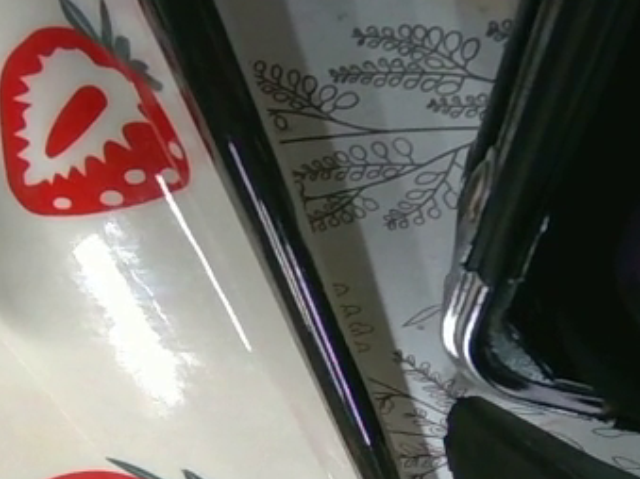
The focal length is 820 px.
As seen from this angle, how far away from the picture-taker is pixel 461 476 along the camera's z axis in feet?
0.470

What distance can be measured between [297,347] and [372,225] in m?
0.032

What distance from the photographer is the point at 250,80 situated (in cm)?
11.3

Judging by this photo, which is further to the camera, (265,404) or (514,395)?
(265,404)

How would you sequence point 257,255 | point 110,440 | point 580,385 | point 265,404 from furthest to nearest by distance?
point 110,440
point 265,404
point 257,255
point 580,385

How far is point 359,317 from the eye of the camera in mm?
144

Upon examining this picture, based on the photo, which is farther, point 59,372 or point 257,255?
point 59,372

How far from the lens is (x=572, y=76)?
6.6cm

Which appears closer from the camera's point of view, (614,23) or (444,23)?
(614,23)

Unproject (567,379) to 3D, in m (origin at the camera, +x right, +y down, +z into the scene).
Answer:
(0.025, 0.015, 0.086)

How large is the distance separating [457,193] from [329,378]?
0.152 ft

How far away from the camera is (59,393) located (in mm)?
176

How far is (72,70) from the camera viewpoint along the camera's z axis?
0.113 metres

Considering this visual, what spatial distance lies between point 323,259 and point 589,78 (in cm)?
7.4

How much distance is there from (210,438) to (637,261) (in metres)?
0.120

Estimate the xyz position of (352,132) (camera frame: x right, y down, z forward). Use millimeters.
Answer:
(4, -15, 117)

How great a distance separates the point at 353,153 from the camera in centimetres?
11.9

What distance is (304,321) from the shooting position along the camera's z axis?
0.462 ft

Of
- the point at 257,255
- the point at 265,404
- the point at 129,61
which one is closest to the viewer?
the point at 129,61

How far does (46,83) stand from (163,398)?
0.079 meters

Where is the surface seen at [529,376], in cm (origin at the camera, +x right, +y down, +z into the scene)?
(2.1, 1.4, 8.7)

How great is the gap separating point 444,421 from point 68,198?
0.085m

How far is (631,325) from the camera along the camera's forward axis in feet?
0.263
